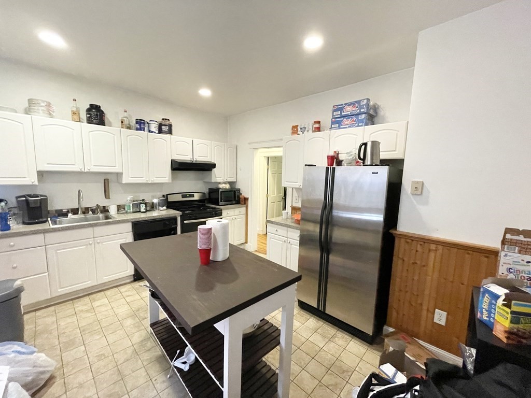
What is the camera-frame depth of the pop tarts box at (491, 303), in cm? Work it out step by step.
Edges: (515, 280), (478, 319)
Actual size across the view ≈ 25.3 cm
Size in pixels = √((515 - 478)² + (319 - 280)²) = 54 px
Focal length ≈ 210 px
Distance = focal length · actual size / size in pixels = 210 · 25.3 / 54 = 98.4 cm
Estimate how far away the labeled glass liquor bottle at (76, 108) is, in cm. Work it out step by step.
Edges: (74, 98), (76, 121)
Actual size across the view ≈ 29.0 cm
Size in pixels = √((76 - 74)² + (121 - 98)²) = 23 px
Distance = focal length · actual size / size in pixels = 210 · 29.0 / 23 = 264.8 cm
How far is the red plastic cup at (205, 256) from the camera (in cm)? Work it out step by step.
Edges: (204, 249), (204, 265)
Actual size across the view ≈ 10.4 cm
Size in pixels = 265 - 249 = 16 px
Distance = focal length · actual size / size in pixels = 210 · 10.4 / 16 = 136.5 cm
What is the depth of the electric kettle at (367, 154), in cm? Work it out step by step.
Edges: (369, 140), (369, 165)
Actual size across the view ≈ 22.8 cm
Size in pixels = 165 - 140 = 25 px
Distance = focal length · actual size / size in pixels = 210 · 22.8 / 25 = 191.5 cm
